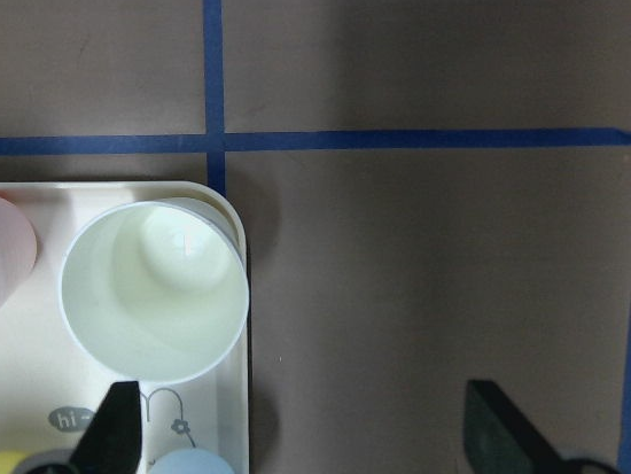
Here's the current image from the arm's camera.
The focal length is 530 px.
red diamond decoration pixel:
Not in the image.
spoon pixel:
Not in the image.
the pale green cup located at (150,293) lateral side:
left
